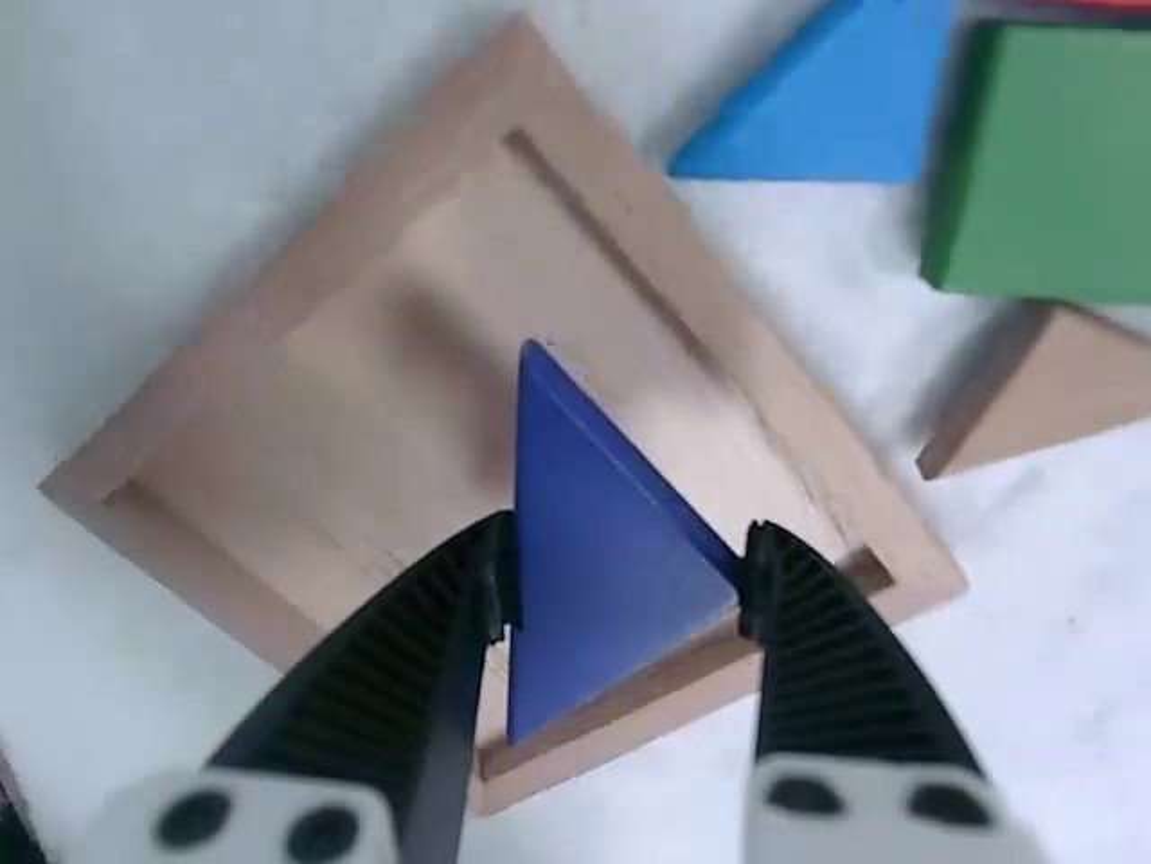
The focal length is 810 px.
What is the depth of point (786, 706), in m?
0.089
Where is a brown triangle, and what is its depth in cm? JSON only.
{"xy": [1043, 398], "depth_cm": 13.3}
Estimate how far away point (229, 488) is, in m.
0.159
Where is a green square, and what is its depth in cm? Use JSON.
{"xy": [1052, 162], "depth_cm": 11.4}
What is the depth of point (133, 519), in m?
0.159
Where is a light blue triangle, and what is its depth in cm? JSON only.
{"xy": [837, 99], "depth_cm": 11.1}
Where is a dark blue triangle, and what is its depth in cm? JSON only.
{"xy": [579, 506], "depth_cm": 11.7}
